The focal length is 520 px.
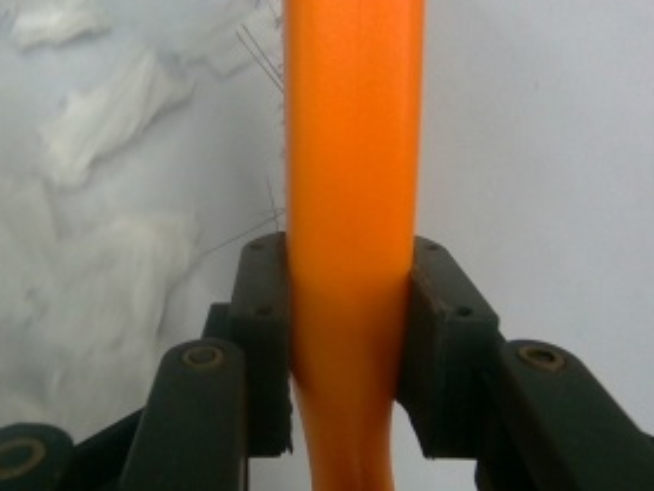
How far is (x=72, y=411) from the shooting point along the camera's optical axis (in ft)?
0.569

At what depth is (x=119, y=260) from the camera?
0.589 ft

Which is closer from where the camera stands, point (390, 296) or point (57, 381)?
point (390, 296)

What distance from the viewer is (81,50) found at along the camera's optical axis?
0.620ft

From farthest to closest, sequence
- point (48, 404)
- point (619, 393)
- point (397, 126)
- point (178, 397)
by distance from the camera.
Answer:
1. point (619, 393)
2. point (48, 404)
3. point (397, 126)
4. point (178, 397)

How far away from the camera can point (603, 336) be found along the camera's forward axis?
203 mm

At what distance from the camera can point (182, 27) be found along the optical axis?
194 millimetres

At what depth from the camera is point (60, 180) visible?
0.591 ft

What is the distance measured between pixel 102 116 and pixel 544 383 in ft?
0.575

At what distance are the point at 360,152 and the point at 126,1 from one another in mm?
158

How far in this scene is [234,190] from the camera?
0.189 meters

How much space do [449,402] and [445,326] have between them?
0.012 metres

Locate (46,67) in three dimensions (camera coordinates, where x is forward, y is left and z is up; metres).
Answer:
(0.187, 0.106, 0.068)

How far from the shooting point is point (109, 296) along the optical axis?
0.583ft

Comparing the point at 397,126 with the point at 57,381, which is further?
the point at 57,381

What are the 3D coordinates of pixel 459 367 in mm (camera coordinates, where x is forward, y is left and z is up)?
(77, -19, -18)

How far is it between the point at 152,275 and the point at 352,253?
115 millimetres

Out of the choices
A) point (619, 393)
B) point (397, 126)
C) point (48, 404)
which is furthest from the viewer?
point (619, 393)

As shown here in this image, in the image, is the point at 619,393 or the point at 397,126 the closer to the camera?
the point at 397,126

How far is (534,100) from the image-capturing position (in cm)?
21.0

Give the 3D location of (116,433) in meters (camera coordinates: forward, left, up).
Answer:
(0.066, 0.028, -0.025)

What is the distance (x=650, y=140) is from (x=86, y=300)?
0.228m
